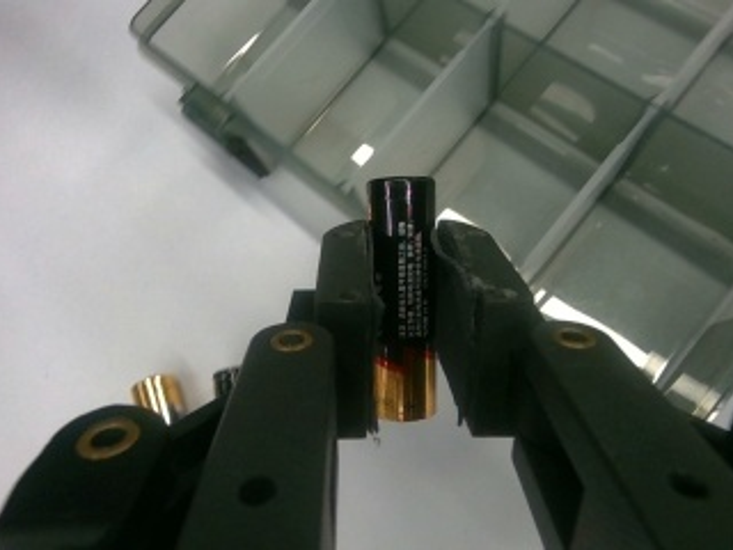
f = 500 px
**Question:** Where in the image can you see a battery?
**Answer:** (404,301)

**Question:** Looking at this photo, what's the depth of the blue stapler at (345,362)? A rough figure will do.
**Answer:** No blue stapler visible

